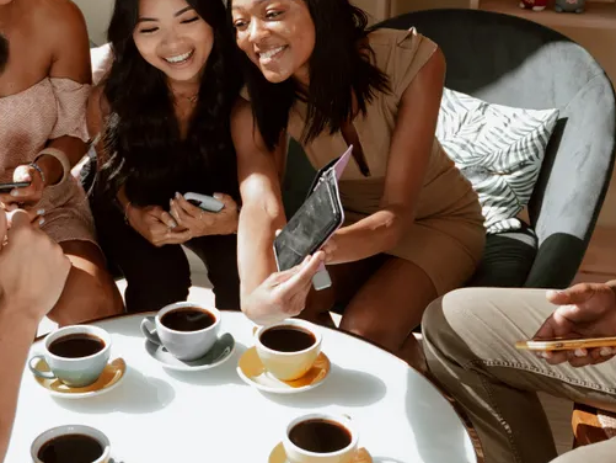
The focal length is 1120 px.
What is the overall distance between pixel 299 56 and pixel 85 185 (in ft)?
2.39

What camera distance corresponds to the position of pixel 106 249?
2.57 m

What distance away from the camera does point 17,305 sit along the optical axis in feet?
4.55

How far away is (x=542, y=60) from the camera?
2800 millimetres

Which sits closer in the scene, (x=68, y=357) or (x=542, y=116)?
(x=68, y=357)

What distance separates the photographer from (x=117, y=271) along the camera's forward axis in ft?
8.57

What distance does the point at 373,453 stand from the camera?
158 centimetres

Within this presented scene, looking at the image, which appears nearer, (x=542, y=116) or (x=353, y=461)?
(x=353, y=461)

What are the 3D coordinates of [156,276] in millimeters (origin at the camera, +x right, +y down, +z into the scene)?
(-339, 100, 2495)

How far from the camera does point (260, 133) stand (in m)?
2.36

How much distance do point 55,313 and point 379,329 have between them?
2.22ft

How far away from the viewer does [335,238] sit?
218 centimetres

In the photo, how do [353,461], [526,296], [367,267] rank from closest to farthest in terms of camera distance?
[353,461]
[526,296]
[367,267]

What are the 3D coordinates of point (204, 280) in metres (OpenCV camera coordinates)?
(-0.32, 0.15, 3.44)

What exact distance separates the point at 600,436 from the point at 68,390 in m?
0.84

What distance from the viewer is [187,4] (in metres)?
2.27

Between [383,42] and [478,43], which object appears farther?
[478,43]

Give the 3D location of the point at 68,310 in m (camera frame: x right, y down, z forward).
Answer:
(-0.50, 0.17, 2.31)

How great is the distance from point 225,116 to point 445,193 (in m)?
0.51

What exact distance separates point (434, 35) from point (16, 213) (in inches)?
67.0

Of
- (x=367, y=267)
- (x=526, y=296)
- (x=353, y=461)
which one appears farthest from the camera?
(x=367, y=267)

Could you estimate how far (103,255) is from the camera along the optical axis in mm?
2524

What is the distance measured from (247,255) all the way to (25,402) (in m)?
0.62
